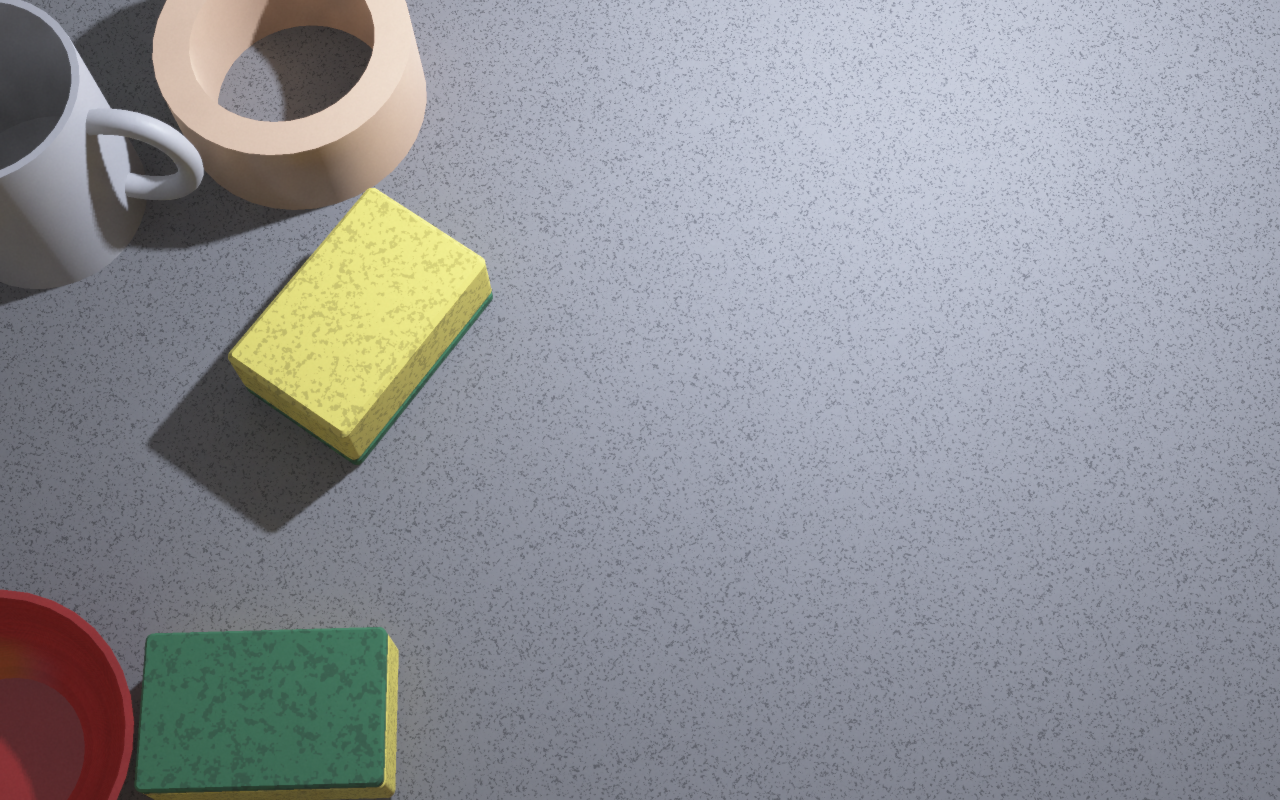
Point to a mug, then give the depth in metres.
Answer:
(79, 163), 0.676 metres

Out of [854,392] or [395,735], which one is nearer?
[395,735]

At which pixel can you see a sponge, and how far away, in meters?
[268,715], 0.634 meters

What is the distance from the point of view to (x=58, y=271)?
2.365 ft

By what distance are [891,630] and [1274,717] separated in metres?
0.146

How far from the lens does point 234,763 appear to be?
2.060ft

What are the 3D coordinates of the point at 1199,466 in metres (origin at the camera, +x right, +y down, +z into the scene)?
(0.222, 0.026, 0.696)

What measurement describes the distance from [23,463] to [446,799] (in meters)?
0.220

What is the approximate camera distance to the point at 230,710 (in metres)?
0.635

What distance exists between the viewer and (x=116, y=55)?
30.38 inches

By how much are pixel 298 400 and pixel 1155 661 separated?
0.342 meters

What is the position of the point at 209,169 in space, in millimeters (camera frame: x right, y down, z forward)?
(-181, -97, 738)

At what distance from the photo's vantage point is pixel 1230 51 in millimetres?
763

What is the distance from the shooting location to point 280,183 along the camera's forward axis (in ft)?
2.366

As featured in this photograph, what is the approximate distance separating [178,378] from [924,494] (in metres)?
0.305

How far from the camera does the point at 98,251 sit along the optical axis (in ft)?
2.374

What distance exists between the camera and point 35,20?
67.8cm

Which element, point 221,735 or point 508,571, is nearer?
point 221,735
